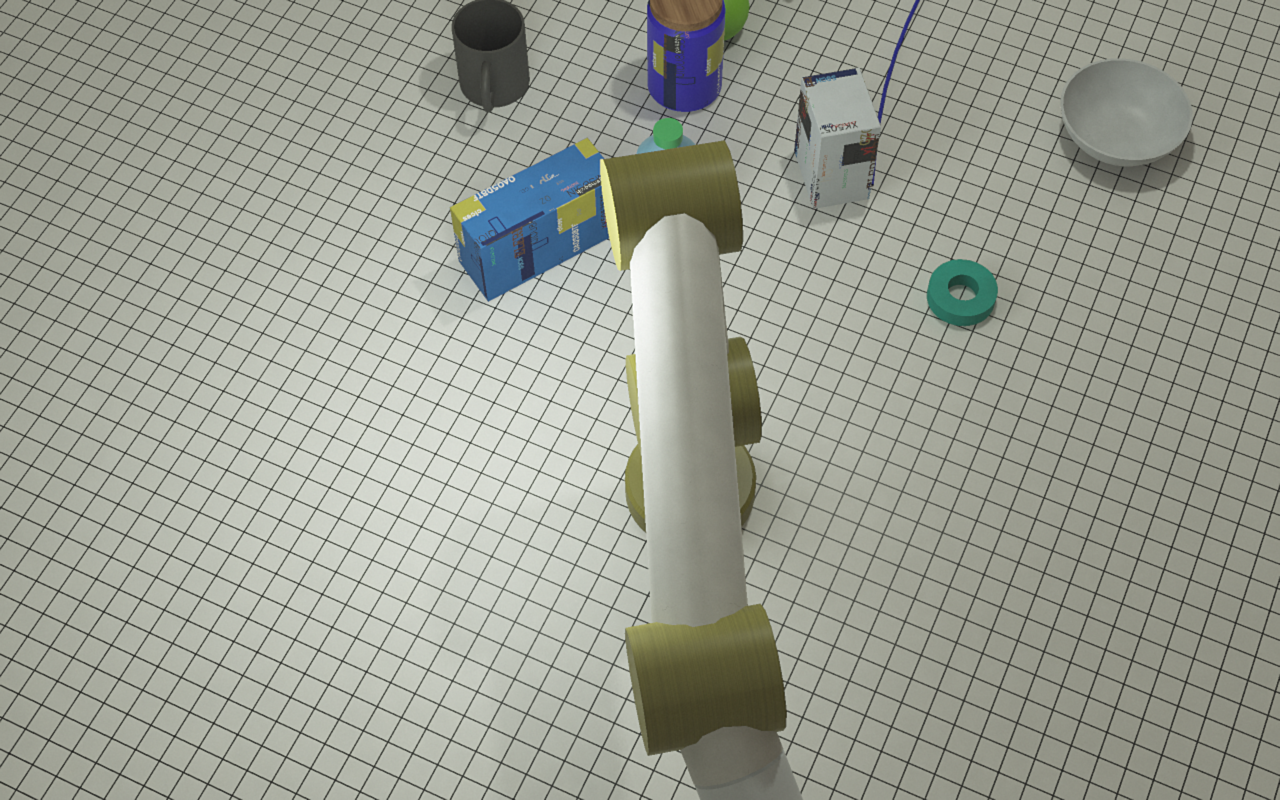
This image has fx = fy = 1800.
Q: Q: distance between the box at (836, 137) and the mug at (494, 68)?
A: Close to 0.39 m.
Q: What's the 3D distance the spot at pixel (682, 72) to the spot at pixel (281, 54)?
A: Around 0.47 m.
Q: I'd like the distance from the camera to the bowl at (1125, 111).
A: 1.99 m, roughly.
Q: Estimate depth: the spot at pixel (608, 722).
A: That's 1.64 m.
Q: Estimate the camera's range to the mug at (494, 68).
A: About 1.95 m from the camera.
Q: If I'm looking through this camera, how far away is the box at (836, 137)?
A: It's roughly 1.83 m from the lens.
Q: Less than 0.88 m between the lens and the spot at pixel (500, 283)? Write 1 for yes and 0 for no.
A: 0
